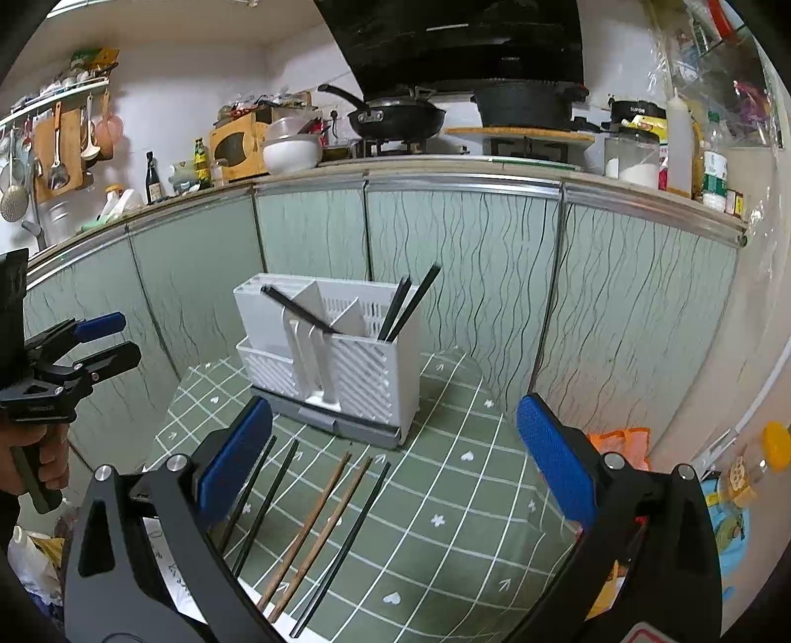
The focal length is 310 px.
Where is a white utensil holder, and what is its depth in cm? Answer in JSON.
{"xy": [361, 376], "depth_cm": 32.0}
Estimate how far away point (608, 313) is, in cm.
50.6
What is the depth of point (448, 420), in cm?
40.2
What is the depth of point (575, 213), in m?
0.47
